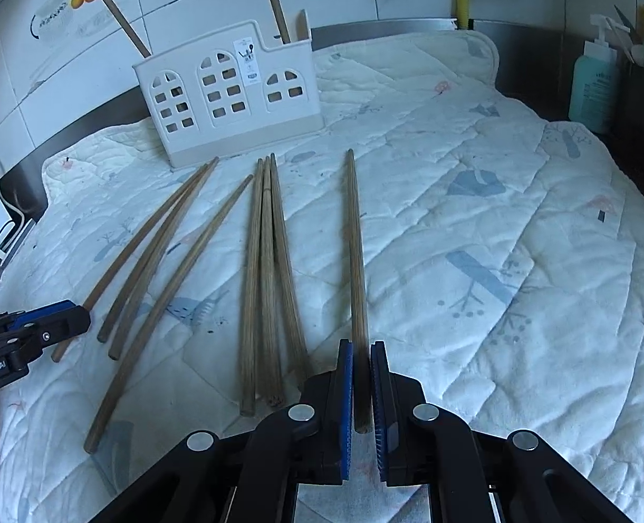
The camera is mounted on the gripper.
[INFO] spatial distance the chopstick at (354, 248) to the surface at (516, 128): 238 millimeters.
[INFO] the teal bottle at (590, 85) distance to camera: 245 millimeters.
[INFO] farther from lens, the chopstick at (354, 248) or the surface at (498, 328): The chopstick at (354, 248).
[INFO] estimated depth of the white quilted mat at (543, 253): 151 millimeters.
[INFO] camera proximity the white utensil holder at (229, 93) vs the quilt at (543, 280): The quilt.
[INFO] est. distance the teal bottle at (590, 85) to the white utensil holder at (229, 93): 420 millimeters.
